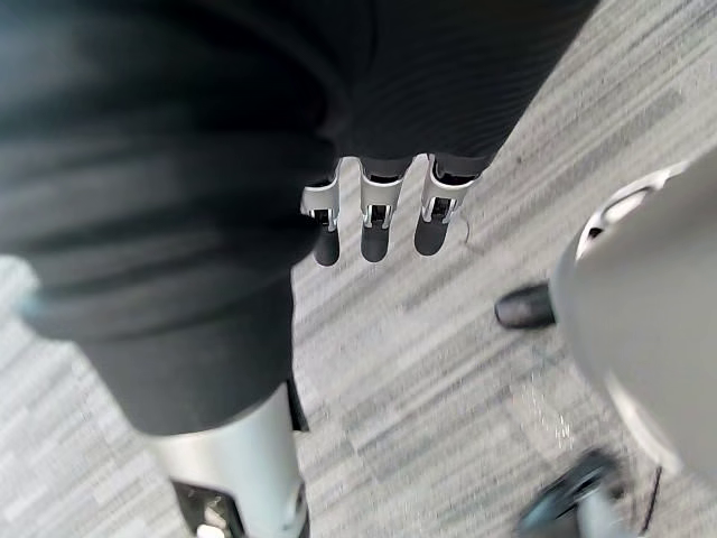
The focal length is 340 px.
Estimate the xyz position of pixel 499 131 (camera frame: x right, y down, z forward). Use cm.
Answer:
(4.2, -4.3, 9.6)

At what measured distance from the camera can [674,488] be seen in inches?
18.91

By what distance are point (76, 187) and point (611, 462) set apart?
684mm

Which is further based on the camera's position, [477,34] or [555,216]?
[555,216]

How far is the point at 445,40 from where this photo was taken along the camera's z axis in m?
0.060

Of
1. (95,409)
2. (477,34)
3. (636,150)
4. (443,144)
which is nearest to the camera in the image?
(477,34)

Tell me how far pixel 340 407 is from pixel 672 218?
0.593 m

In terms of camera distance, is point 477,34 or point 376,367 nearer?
point 477,34

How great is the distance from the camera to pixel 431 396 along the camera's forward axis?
1.948 feet

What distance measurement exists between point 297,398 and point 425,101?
0.072 m

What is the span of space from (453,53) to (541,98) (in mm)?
635

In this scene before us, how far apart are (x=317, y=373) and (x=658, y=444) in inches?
21.82

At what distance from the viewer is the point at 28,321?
5.0cm

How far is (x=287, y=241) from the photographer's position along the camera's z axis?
58 mm

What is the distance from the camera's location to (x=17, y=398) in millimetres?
903

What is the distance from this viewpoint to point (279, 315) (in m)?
0.063

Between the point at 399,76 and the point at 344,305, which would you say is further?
the point at 344,305

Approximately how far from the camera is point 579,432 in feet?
1.734

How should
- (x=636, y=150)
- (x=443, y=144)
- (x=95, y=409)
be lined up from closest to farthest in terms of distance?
(x=443, y=144) < (x=636, y=150) < (x=95, y=409)

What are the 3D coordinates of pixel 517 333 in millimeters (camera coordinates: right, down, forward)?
(274, 81, 559)

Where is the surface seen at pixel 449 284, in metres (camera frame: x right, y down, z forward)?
(0.175, 0.001, 0.593)

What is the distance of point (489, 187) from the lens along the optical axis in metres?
0.581
